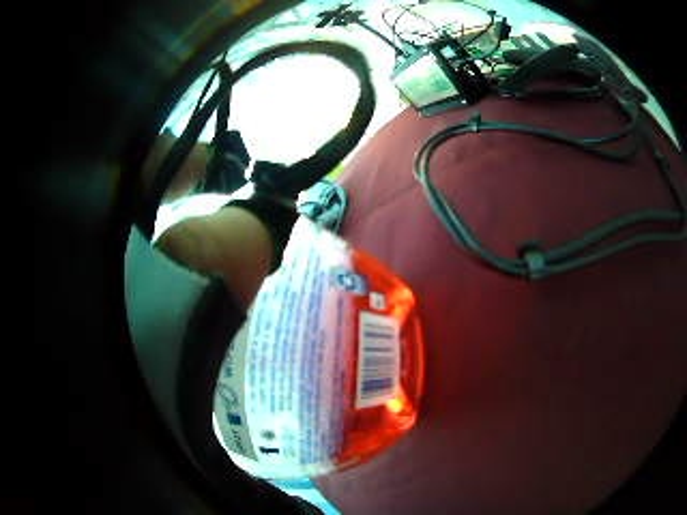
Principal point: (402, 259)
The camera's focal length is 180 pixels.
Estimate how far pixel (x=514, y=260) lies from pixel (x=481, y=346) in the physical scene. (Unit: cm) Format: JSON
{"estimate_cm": 4.2}
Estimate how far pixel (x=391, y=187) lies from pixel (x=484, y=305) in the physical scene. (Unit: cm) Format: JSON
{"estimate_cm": 15.9}
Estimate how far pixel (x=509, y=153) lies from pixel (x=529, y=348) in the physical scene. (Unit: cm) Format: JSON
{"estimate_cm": 11.5}
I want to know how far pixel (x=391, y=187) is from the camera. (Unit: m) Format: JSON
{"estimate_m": 0.187}
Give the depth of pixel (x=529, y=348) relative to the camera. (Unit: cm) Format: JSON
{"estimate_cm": 5.3}
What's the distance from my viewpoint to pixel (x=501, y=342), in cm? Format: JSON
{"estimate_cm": 6.4}
